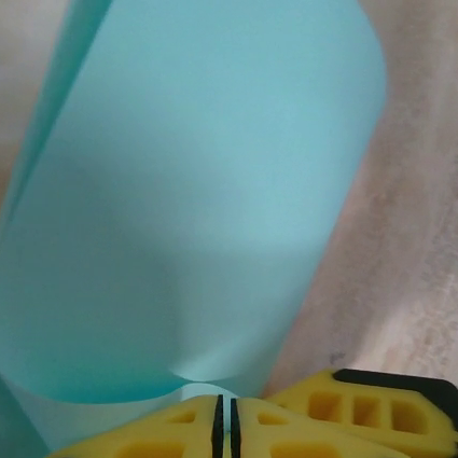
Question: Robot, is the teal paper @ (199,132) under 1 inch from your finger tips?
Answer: no

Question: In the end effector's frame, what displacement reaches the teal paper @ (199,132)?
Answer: left 6 mm, up 57 mm, forward 22 mm

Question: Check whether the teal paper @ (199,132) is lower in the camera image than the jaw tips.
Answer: no

